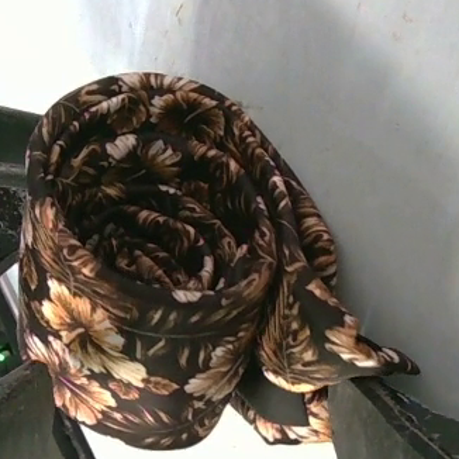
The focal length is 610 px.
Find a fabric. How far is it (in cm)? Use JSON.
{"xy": [183, 310], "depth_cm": 12.2}
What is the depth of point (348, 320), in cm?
12.2
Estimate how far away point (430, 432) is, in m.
0.093
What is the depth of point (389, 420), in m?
0.100
